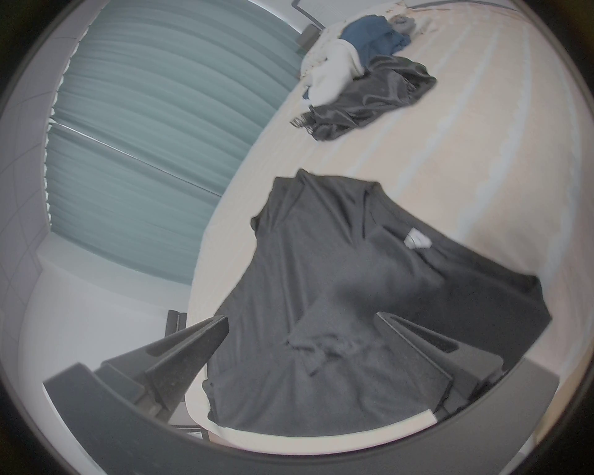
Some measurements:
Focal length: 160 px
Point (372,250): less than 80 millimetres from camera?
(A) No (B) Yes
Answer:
(A) No
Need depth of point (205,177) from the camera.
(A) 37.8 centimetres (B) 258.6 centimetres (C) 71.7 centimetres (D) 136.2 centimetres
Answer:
(D) 136.2 centimetres
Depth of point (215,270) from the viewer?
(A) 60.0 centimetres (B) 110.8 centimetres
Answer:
(A) 60.0 centimetres
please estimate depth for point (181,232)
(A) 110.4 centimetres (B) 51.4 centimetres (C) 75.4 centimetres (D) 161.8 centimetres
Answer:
(D) 161.8 centimetres
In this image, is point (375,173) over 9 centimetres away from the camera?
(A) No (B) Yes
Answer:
(B) Yes
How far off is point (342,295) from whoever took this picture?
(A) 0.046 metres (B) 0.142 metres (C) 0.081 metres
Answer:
(B) 0.142 metres
